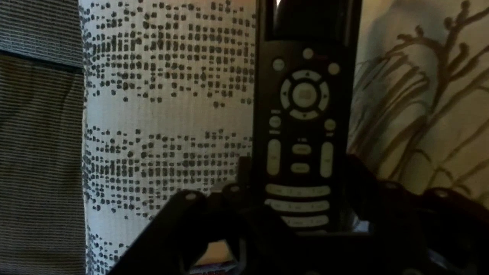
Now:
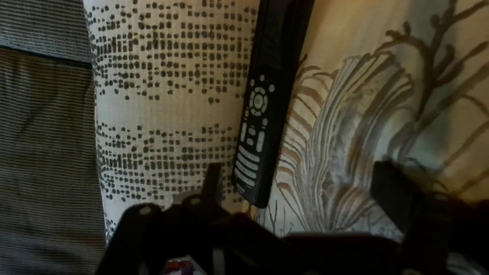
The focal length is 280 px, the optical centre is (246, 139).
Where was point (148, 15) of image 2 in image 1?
[154, 15]
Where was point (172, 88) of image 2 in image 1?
[177, 90]
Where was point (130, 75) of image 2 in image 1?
[130, 76]
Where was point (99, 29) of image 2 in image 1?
[97, 26]
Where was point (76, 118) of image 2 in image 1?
[53, 124]
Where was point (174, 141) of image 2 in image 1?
[175, 146]
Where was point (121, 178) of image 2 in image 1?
[113, 187]
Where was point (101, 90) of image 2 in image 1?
[95, 91]
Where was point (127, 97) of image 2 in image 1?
[125, 99]
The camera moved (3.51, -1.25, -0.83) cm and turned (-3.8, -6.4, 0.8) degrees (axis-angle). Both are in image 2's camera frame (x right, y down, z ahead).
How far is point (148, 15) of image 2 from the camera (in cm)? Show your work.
In image 1: (154, 15)
Lens distortion: small
With the camera's turn undone = (154, 15) rotated by (3.8, 6.4, -0.8) degrees = (183, -3)
Shift in x = 183 - 148 = 35 px
Pixels from centre = 183 - 246 = -63 px
Depth = (focal length * move right - pixels from centre * move ahead) / shift = (280 * 3.51 - (-63) * (-0.83)) / 35 = (982.8 - 52.29) / 35 = 930.51 / 35 = 26.6 cm
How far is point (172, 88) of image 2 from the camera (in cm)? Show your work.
In image 1: (177, 90)
Lens distortion: small
With the camera's turn undone = (177, 90) rotated by (3.8, 6.4, -0.8) degrees = (208, 73)
Shift in x = 208 - 172 = 36 px
Pixels from centre = 208 - 246 = -38 px
Depth = (focal length * move right - pixels from centre * move ahead) / shift = (280 * 3.51 - (-38) * (-0.83)) / 36 = (982.8 - 31.54) / 36 = 951.26 / 36 = 26.4 cm
